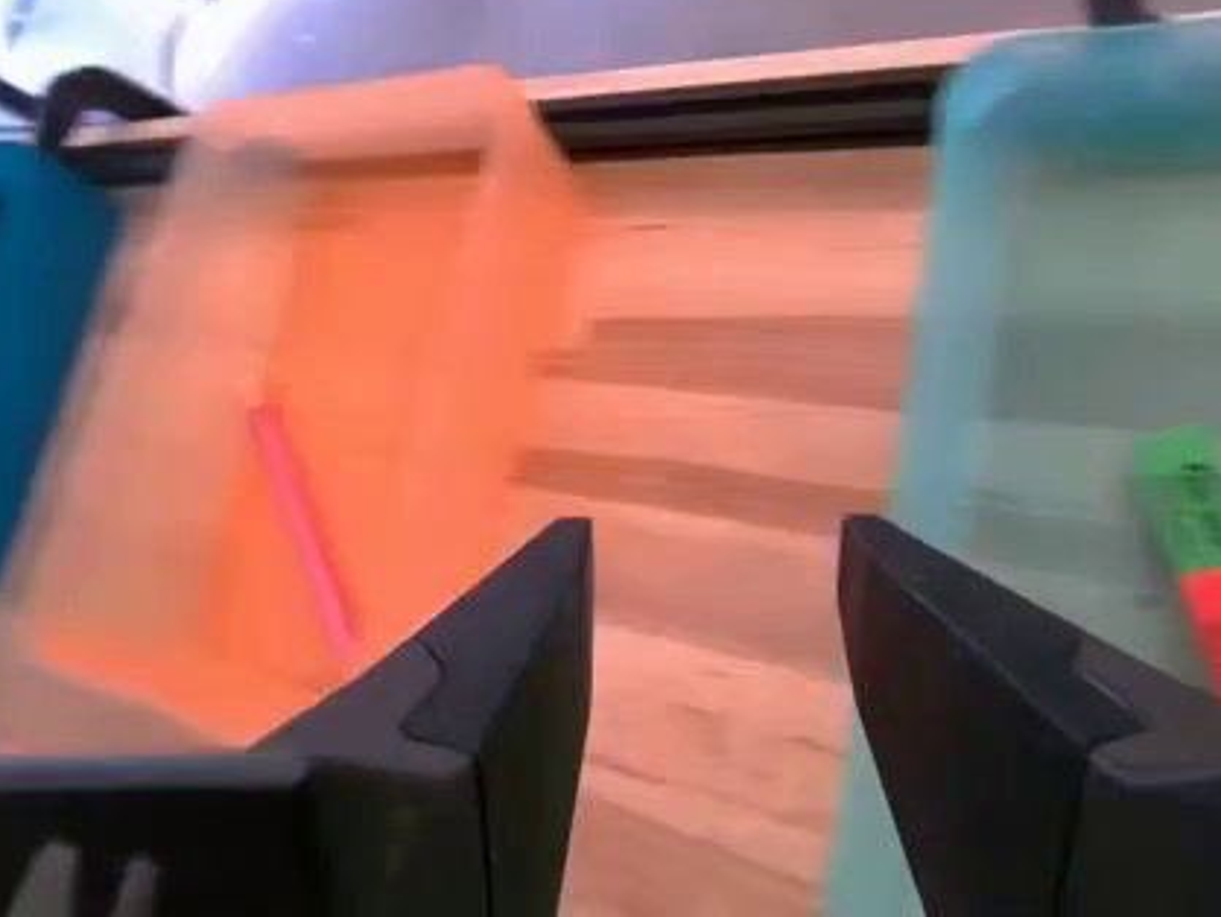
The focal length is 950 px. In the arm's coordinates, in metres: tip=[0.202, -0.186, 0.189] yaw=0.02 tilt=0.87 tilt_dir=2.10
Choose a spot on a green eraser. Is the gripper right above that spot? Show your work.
Green eraser: at (1199, 527)
Where the gripper would land: (1022, 681)
Gap right in the picture: about 0.052 m
Gap up in the picture: about 0.038 m
Picture right, in the arm's axes = (cos(yaw), sin(yaw)) = (cos(0.02), sin(0.02)) = (1.000, 0.020)
Picture up, in the arm's axes = (-sin(yaw), cos(yaw)) = (-0.020, 1.000)
Move = gap right * picture right + gap up * picture up = 0.052 * (1.000, 0.020) + 0.038 * (-0.020, 1.000) = (0.051, 0.039) m
Goal = tip + move = (0.202, -0.186) + (0.051, 0.039) = (0.253, -0.147) m
Distance to move = sqrt(0.051^2 + 0.039^2) = 0.064 m
Lined up (within 0.02 m)? 0.064 >= 0.02, so no
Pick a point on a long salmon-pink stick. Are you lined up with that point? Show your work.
Long salmon-pink stick: at (278, 454)
Where the gripper would land: (1022, 681)
Gap right in the picture: about -0.305 m
Gap up in the picture: about 0.110 m
Picture right, in the arm's axes = (cos(yaw), sin(yaw)) = (cos(0.02), sin(0.02)) = (1.000, 0.020)
Picture up, in the arm's axes = (-sin(yaw), cos(yaw)) = (-0.020, 1.000)
Move = gap right * picture right + gap up * picture up = -0.305 * (1.000, 0.020) + 0.110 * (-0.020, 1.000) = (-0.307, 0.104) m
Goal = tip + move = (0.202, -0.186) + (-0.307, 0.104) = (-0.105, -0.082) m
Distance to move = sqrt((-0.307)^2 + 0.104^2) = 0.324 m
Lined up (within 0.02 m)? 0.324 >= 0.02, so no
